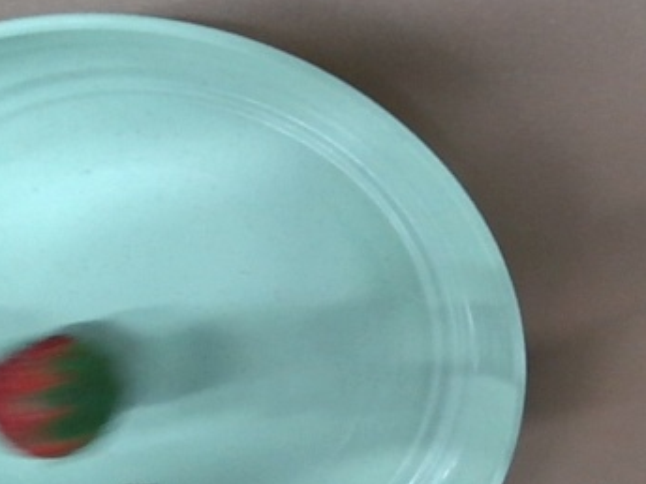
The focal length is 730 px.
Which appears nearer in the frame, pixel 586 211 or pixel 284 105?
pixel 284 105

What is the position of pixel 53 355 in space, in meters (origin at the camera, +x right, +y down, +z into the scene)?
(-0.069, 0.030, 0.199)

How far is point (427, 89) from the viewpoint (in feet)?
0.62

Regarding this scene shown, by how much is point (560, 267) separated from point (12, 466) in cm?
16.8

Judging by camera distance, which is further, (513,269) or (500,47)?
(513,269)

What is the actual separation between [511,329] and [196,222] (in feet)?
0.29

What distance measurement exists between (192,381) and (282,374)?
2.5 cm

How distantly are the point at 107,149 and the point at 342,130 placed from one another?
6.0 centimetres

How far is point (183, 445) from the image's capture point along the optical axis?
0.22 m

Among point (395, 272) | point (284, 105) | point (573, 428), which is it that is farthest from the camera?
point (573, 428)

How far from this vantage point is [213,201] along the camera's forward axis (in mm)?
196

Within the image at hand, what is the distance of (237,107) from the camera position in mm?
184

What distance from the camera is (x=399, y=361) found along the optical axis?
20.9 centimetres

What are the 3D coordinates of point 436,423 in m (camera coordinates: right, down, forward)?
(0.033, 0.053, 0.210)

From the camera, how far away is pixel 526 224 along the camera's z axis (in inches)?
7.96

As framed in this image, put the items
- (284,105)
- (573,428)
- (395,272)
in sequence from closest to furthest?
(284,105), (395,272), (573,428)

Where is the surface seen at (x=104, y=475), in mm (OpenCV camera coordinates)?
(-63, 68, 223)

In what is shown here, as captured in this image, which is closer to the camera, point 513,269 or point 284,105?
point 284,105

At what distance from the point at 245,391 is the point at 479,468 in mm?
71

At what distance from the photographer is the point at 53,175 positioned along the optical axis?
0.635ft

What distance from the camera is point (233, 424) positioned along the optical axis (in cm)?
21.8

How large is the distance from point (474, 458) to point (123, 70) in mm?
139

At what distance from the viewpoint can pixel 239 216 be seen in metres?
0.20
